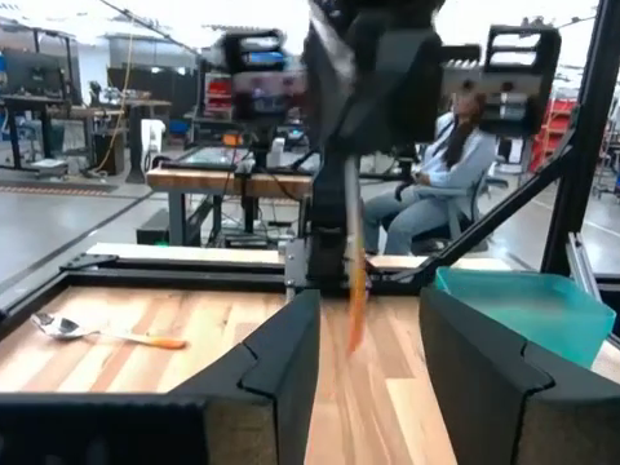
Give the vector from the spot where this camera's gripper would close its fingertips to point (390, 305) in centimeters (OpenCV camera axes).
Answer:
(9.8, 8.4, 48.3)

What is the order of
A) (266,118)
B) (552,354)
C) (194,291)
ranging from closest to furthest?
(552,354) → (266,118) → (194,291)

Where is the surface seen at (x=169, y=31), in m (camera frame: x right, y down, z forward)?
(-1.514, -2.181, 4.644)

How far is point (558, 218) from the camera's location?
0.605 metres

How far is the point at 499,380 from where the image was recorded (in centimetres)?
6.4

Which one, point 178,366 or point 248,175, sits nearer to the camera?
point 178,366

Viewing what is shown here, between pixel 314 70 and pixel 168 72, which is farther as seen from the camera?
pixel 168 72

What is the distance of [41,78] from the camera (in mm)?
4779

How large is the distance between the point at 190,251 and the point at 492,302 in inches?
20.03

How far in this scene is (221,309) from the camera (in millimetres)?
560

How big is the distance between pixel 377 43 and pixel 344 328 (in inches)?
14.78

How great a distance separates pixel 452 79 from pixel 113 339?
443 mm

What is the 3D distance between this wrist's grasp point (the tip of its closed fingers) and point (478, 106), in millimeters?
162

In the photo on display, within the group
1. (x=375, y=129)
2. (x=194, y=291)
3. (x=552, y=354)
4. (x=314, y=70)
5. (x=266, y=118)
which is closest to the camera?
(x=552, y=354)

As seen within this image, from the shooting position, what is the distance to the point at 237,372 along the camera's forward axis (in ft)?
0.206

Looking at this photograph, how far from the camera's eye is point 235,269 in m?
0.661

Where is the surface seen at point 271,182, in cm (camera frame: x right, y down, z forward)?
(-14.2, -18.9, 161.3)

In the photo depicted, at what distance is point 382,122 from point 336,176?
1.215 ft

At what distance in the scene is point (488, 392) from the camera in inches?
2.66

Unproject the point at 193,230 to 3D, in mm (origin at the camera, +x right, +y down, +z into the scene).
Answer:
(-509, -8, 1875)

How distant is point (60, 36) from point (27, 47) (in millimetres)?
390

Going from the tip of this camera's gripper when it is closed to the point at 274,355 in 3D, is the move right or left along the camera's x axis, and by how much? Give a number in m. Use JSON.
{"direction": "left", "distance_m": 0.023}

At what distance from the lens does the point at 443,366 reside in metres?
0.087

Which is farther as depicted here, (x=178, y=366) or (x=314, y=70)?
(x=178, y=366)

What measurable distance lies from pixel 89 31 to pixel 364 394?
17.996 ft

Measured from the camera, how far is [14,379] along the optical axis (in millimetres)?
405

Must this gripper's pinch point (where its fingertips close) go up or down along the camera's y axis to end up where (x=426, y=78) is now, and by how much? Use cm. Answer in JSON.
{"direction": "up", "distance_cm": 9.8}
